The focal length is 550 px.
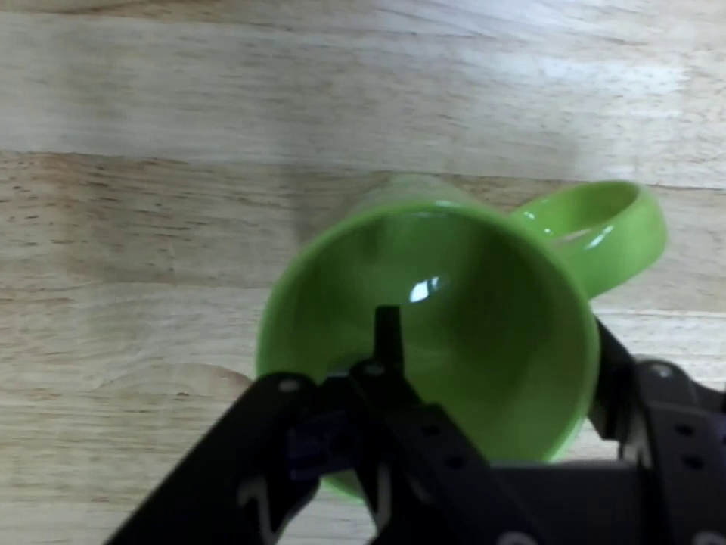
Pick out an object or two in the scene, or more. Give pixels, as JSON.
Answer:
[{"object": "cup", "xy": [479, 303]}]

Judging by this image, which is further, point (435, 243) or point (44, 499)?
point (44, 499)

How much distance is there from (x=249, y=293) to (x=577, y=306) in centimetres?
14.1

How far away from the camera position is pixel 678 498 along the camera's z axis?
0.076 m

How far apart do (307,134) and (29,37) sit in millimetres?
109

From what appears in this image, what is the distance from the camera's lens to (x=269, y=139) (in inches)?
8.61

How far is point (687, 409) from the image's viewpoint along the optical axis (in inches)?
3.94

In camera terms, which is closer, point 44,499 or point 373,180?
point 373,180

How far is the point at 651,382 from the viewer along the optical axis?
117 millimetres

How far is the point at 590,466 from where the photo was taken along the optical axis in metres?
0.095

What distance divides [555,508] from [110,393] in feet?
0.714

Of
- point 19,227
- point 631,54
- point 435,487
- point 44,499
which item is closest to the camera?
point 435,487

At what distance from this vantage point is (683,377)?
0.395ft

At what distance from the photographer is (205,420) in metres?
0.251

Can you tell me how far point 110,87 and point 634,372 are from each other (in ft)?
0.675

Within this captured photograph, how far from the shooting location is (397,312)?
15.8 centimetres

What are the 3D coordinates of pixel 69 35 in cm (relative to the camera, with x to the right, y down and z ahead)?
(-11.0, -8.9, 21.3)

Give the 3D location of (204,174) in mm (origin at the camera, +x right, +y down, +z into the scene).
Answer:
(-63, -39, 223)
